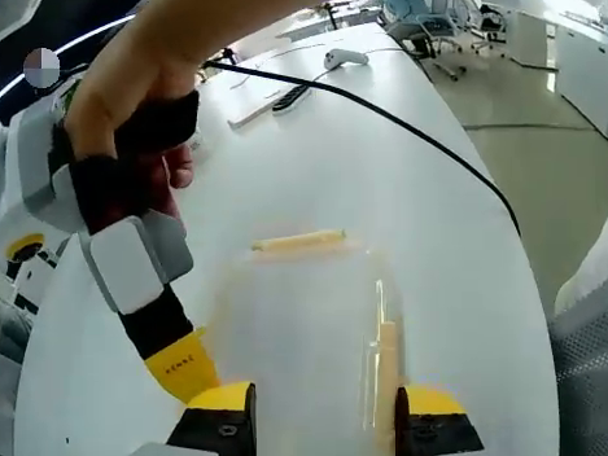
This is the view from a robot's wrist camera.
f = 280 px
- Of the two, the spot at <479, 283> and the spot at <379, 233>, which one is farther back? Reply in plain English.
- From the camera's viewpoint, the farther of the spot at <479, 283> and the spot at <379, 233> is the spot at <379, 233>.
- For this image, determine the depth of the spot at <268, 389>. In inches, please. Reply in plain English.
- Along the camera's viewing axis, the spot at <268, 389> is 7.4 in out.
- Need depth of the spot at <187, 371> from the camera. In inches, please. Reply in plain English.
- The spot at <187, 371> appears at a camera distance of 3.6 in.
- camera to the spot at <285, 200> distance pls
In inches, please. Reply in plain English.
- Measured from the camera, the spot at <285, 200> is 13.0 in away.
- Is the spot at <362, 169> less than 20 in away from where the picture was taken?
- yes
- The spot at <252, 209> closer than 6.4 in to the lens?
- no
